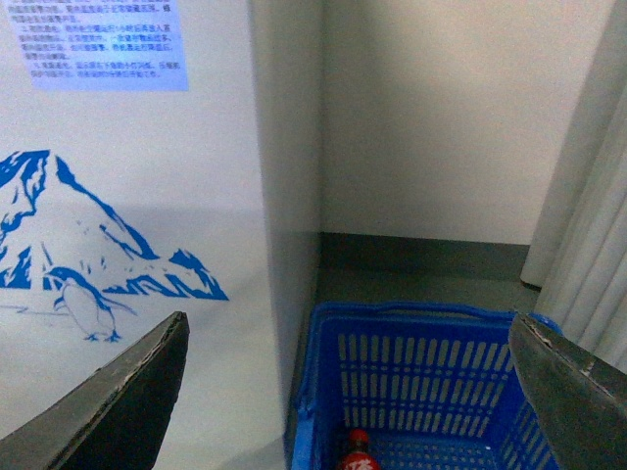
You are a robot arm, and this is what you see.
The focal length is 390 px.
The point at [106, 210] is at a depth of 27 centimeters.
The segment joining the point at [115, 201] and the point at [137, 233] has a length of 3 centimeters.
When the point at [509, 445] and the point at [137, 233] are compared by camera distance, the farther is the point at [509, 445].
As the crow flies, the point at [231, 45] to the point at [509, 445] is 64 centimeters.
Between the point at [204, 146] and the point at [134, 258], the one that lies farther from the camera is the point at [134, 258].
